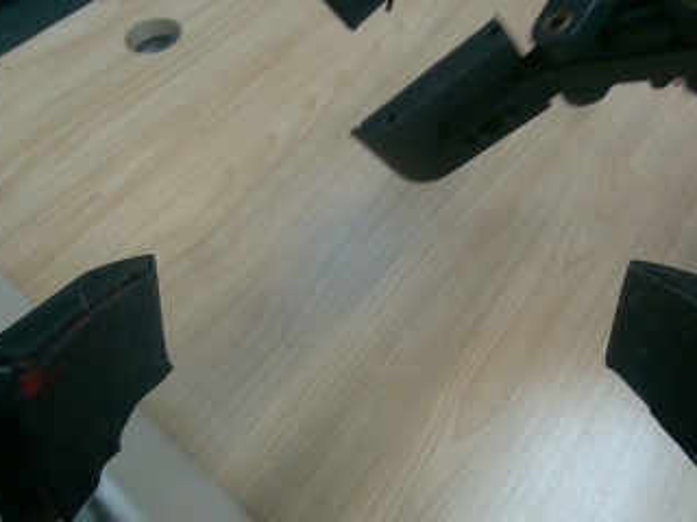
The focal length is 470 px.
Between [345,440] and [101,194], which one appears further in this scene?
[101,194]

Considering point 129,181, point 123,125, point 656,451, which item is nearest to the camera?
point 656,451

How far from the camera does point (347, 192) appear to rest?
327 millimetres

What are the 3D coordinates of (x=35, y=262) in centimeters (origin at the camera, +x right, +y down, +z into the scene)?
(-20.3, 0.1, 30.3)

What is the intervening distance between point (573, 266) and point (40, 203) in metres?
0.361

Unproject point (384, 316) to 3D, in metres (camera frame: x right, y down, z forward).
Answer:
(0.021, 0.033, 0.282)

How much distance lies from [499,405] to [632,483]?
2.83 inches

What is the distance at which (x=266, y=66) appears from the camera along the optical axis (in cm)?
39.1

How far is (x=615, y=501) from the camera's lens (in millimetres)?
233

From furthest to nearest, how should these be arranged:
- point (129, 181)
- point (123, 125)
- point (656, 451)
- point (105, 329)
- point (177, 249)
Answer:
1. point (123, 125)
2. point (129, 181)
3. point (177, 249)
4. point (656, 451)
5. point (105, 329)

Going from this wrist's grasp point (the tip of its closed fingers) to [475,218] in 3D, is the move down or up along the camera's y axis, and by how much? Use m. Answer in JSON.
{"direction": "up", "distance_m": 0.036}

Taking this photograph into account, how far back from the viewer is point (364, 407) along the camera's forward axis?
256 mm

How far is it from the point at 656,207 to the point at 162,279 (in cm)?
32.9

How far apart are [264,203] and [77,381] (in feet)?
0.873

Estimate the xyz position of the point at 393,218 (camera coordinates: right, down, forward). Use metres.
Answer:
(0.030, -0.028, 0.316)

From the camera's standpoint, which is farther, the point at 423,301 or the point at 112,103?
the point at 112,103

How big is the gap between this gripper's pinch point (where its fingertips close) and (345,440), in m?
0.160

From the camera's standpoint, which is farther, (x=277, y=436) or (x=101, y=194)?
(x=101, y=194)

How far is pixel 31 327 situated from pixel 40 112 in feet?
1.283

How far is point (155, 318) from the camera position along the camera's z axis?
84 mm

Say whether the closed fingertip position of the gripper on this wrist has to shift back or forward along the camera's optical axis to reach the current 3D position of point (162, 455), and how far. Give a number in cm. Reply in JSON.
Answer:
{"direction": "forward", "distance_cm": 9.7}

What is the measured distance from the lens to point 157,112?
368mm

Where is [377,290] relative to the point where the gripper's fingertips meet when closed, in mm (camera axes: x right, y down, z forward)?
(10, 10, 177)

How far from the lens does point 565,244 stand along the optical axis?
1.003 ft

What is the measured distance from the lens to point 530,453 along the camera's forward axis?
24.4cm

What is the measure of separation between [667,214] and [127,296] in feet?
1.142

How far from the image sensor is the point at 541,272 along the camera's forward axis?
0.970 feet
